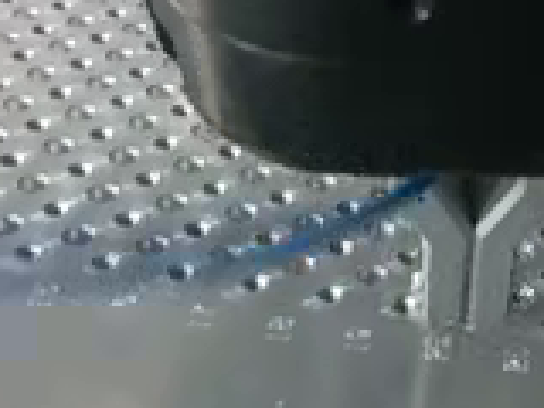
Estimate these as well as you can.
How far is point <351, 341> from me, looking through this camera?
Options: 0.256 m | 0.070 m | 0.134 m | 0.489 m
0.256 m
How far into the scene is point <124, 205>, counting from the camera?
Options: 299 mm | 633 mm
299 mm
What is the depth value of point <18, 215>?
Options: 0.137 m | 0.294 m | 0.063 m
0.294 m
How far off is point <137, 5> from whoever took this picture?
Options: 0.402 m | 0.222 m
0.402 m
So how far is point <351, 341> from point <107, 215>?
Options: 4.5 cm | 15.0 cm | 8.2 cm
8.2 cm
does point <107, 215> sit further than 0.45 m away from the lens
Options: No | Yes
No
